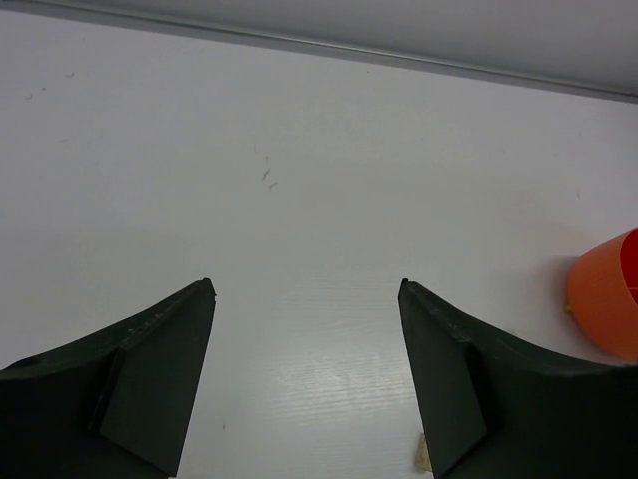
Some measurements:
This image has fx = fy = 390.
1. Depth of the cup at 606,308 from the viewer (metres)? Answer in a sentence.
The cup at 606,308 is at a depth of 0.431 m.
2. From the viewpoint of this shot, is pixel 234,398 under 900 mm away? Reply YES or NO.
YES
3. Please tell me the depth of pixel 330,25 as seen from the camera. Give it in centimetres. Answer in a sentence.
Pixel 330,25 has a depth from the camera of 61.2 cm.
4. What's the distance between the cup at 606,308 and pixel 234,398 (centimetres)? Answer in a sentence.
From the cup at 606,308 to pixel 234,398 it is 41.1 cm.
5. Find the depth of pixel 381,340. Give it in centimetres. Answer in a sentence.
Pixel 381,340 lies at roughly 41.5 cm from the camera.
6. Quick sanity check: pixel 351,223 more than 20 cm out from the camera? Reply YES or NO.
YES
